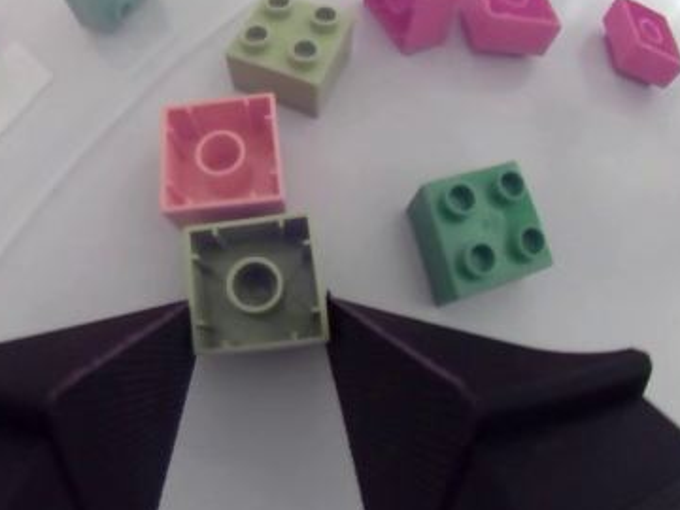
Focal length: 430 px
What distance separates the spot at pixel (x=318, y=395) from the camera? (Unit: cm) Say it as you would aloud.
eleven centimetres
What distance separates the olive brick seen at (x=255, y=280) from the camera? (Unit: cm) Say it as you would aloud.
eleven centimetres
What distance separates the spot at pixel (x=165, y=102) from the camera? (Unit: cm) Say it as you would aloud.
thirteen centimetres
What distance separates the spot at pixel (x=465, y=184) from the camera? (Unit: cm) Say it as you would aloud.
eleven centimetres
